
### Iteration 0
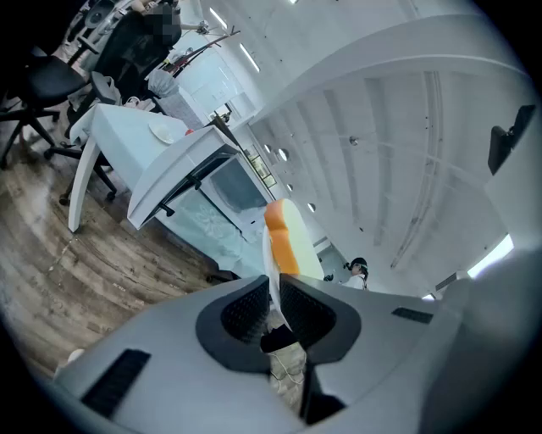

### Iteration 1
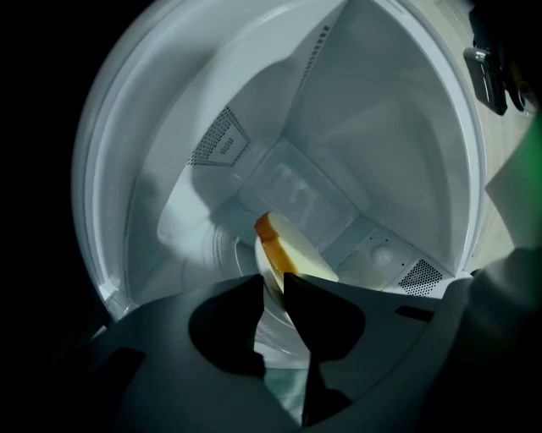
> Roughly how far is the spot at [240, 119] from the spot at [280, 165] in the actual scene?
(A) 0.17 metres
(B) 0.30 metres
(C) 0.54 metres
A
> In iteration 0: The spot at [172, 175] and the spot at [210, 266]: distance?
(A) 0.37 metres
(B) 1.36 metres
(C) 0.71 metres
B
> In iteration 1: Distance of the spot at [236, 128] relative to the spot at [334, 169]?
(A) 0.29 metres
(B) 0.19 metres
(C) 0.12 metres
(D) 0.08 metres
B
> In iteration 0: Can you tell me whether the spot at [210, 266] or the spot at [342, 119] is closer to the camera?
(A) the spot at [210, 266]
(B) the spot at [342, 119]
A
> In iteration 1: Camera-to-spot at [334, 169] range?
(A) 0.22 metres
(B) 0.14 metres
A
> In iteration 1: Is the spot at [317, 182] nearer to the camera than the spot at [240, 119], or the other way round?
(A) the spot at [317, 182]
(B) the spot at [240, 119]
B
